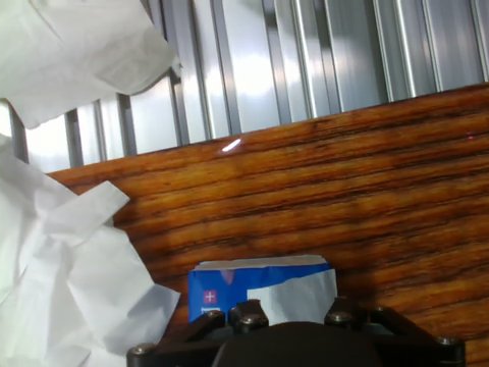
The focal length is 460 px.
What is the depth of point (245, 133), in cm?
35.2
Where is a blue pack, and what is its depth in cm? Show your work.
Position in the image: (221, 279)
Edges: (189, 293), (323, 259)
Apparent span = √((323 - 189)² + (293 - 259)²) = 138 px
Real span ≈ 9.1 cm
Distance from the camera = focal length · real span / apparent span = 460 · 9.1 / 138 = 30.3 cm
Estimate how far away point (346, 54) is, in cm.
36.1
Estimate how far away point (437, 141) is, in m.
0.357
